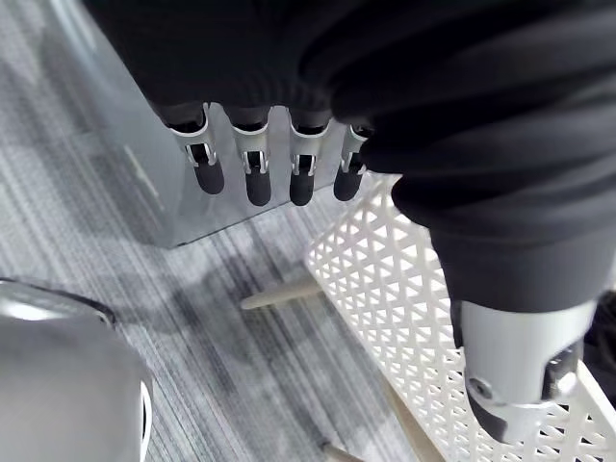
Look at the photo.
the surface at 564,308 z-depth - 6.2 cm
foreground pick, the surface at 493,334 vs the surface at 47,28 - the surface at 493,334
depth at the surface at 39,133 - 52.9 cm
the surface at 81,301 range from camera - 48.8 cm
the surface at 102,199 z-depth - 54.1 cm
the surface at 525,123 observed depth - 4.3 cm
